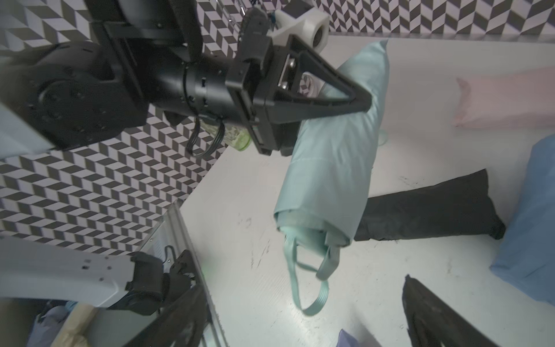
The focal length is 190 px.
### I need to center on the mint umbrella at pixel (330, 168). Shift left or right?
It's right for the mint umbrella at pixel (330, 168).

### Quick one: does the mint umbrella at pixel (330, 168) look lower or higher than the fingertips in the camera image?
The mint umbrella at pixel (330, 168) is higher in the camera image.

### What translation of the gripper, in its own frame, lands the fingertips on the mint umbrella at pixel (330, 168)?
Go 2.9 cm to the right, 3.3 cm up and 6.2 cm forward.

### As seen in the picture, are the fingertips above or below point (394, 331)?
The fingertips appear above point (394, 331) in the picture.

